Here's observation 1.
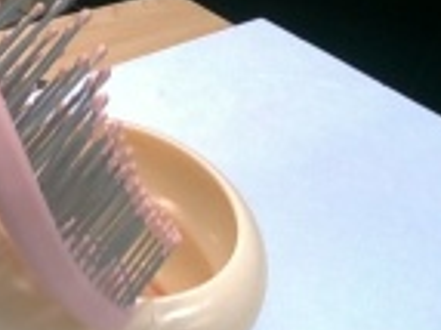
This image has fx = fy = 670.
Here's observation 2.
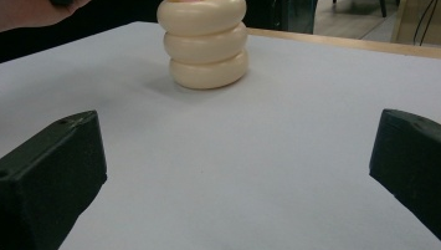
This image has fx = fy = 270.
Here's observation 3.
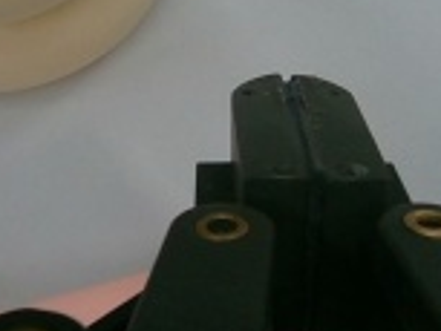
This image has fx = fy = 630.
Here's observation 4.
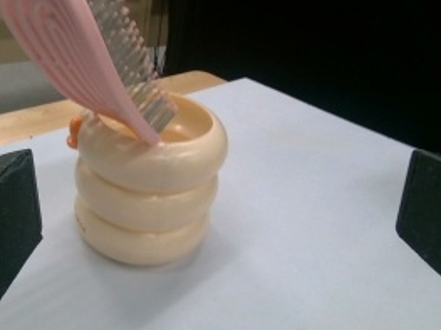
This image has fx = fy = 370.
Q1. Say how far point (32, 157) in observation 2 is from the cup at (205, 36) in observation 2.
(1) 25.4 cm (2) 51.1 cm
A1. (1)

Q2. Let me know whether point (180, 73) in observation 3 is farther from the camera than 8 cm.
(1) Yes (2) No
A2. (1)

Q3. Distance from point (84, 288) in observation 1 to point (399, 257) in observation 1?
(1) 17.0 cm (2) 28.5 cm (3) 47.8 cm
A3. (2)

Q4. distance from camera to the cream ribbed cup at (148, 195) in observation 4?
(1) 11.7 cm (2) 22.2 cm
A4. (2)

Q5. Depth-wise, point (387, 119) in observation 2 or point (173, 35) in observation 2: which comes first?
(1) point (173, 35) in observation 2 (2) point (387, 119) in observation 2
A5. (2)

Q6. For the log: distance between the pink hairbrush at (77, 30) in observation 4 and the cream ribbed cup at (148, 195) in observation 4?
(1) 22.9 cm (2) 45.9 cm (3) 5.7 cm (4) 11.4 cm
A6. (4)

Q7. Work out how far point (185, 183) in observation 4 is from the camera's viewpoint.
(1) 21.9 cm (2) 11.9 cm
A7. (1)

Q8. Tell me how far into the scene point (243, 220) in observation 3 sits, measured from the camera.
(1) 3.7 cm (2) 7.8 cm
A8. (2)

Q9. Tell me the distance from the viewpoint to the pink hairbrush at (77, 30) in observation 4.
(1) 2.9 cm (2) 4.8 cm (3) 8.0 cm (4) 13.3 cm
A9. (4)

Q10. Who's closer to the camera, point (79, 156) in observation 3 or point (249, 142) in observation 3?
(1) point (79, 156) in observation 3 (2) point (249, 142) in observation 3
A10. (2)

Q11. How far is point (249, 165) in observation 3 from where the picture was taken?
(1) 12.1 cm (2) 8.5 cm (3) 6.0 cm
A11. (2)

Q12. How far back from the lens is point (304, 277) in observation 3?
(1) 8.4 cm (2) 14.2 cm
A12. (1)

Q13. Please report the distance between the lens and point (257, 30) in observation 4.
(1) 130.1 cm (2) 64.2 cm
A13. (1)

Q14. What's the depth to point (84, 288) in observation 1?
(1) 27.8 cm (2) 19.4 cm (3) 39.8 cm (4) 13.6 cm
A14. (4)

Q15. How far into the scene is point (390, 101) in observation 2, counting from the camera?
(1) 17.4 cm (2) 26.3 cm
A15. (2)

